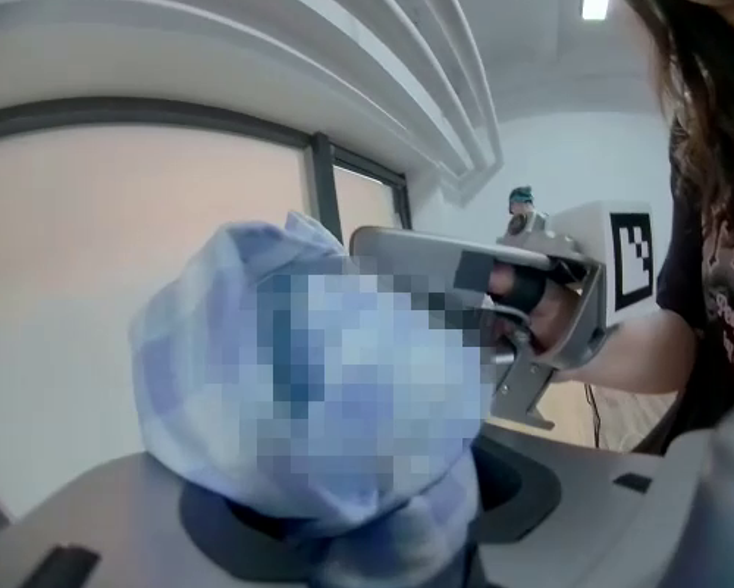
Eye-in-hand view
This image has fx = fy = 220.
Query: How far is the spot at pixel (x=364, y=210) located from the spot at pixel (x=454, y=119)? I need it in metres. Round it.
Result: 0.9 m
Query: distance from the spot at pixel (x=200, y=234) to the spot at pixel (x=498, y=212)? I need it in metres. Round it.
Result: 2.8 m
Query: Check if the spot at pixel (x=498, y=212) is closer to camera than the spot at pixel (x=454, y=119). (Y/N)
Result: N
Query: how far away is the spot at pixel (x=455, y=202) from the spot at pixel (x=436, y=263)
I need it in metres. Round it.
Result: 2.8 m
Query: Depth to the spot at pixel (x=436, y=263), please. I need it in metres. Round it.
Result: 0.1 m
